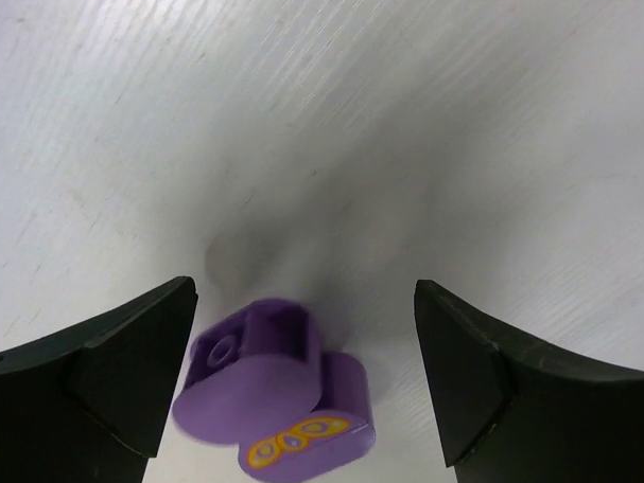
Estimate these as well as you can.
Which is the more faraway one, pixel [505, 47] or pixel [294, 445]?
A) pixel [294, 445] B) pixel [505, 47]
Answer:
A
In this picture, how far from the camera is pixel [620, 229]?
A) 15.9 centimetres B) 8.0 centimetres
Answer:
A
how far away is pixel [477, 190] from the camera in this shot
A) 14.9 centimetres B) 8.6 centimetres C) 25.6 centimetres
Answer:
A
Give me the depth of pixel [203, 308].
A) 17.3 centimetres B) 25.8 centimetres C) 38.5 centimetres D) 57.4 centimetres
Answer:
A
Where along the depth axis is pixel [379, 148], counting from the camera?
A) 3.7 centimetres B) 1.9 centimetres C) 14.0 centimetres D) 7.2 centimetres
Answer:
C
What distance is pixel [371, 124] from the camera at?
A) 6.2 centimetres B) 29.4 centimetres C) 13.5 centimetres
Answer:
C
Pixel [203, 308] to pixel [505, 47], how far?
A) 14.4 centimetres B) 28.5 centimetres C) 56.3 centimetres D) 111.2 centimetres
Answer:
A
